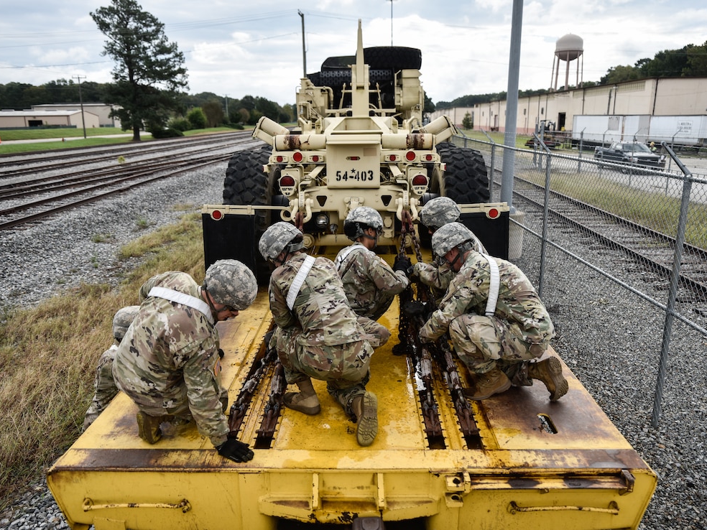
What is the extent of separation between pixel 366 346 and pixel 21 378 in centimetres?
346

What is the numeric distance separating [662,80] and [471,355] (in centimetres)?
3306

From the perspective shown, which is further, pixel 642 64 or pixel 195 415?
pixel 642 64

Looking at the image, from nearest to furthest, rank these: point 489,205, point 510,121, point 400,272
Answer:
point 400,272, point 489,205, point 510,121

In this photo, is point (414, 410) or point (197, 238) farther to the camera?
point (197, 238)

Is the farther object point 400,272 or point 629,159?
point 629,159

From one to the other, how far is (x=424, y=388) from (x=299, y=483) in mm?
1197

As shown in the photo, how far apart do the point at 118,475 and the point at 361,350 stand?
1.50m

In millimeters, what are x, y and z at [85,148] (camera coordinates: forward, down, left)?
(30794, -6581, 15071)

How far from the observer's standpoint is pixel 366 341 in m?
3.39

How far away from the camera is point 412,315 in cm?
431

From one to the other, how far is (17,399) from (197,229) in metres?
7.33

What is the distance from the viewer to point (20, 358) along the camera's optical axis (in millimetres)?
5423

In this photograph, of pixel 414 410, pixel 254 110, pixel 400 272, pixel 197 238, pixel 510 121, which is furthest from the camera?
pixel 254 110

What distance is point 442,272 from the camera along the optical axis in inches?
166

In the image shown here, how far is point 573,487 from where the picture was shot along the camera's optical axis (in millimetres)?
2805

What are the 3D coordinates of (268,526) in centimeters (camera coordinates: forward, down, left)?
(302, 145, 47)

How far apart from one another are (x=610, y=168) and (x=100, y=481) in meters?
6.20

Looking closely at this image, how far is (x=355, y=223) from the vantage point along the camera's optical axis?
393 centimetres

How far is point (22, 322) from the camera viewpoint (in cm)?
636

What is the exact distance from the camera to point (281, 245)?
3.29 meters

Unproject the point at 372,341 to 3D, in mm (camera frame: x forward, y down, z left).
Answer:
(3883, 547, -137)

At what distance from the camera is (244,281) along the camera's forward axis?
2.80m
